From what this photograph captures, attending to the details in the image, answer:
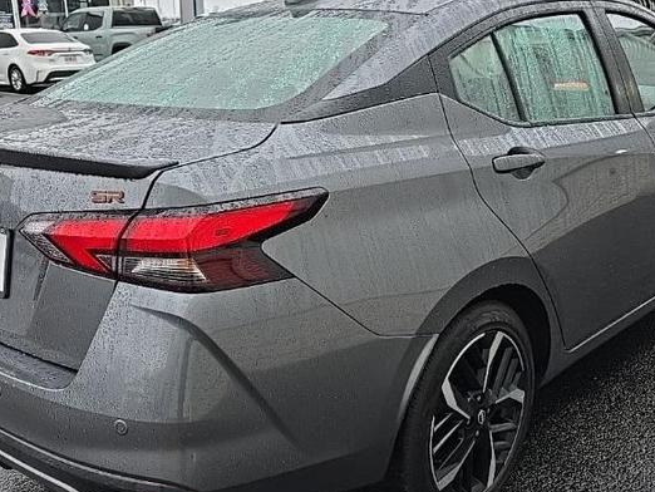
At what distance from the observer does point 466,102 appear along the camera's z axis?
2.54 meters

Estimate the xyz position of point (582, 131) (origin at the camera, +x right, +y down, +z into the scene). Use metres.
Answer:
(0.89, -0.40, 2.94)

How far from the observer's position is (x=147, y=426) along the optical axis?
1873mm

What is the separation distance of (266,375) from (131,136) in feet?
2.38

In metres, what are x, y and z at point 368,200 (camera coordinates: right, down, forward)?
(0.10, -0.11, 2.13)

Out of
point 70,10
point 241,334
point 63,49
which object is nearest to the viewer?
point 241,334

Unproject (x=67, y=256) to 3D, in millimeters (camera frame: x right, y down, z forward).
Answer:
(-598, 25, 1973)

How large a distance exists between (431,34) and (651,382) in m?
1.95

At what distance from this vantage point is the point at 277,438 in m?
1.99

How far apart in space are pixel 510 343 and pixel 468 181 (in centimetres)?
58

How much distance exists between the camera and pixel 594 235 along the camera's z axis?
2.94 metres

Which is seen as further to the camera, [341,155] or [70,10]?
[70,10]

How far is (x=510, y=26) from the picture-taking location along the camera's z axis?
2.86 metres

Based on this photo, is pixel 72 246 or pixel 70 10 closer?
pixel 72 246

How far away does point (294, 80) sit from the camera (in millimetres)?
2435

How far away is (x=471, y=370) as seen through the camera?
2530mm

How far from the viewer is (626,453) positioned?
3.04m

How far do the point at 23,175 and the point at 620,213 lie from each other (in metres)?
2.06

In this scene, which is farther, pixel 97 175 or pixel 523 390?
pixel 523 390

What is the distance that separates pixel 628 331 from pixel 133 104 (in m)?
2.75

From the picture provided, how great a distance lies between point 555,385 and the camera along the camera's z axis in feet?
11.9

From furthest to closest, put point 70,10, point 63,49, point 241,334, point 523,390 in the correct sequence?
1. point 70,10
2. point 63,49
3. point 523,390
4. point 241,334

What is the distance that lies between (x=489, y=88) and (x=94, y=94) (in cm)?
128
